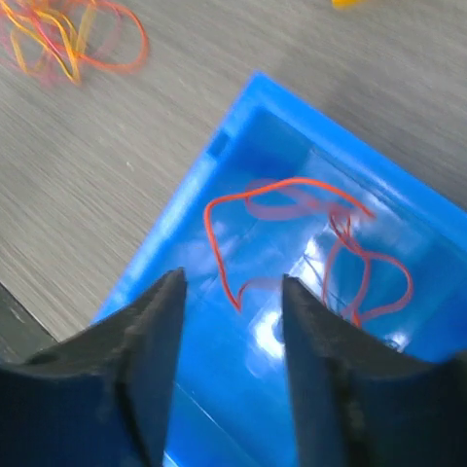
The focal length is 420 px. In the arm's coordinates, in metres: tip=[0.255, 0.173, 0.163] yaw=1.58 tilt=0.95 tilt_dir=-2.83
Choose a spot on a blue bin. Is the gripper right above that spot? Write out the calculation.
Blue bin: at (221, 404)
Spot straight below the gripper: (317, 261)
Offset right in the image ≈ -0.073 m
Offset up in the image ≈ -0.110 m
Image right, in the arm's axes = (cos(yaw), sin(yaw)) = (cos(1.58), sin(1.58)) = (-0.009, 1.000)
Image up, in the arm's axes = (-sin(yaw), cos(yaw)) = (-1.000, -0.009)
Move = offset right · image right + offset up · image up = -0.073 · (-0.009, 1.000) + (-0.110) · (-1.000, -0.009) = (0.111, -0.072) m
Goal = tip + move = (0.255, 0.173) + (0.111, -0.072) = (0.366, 0.101) m
Length of the move = √(0.111² + (-0.072)²) = 0.132 m
Lined up (within 0.02 m)? 0.132 ≥ 0.02, so no
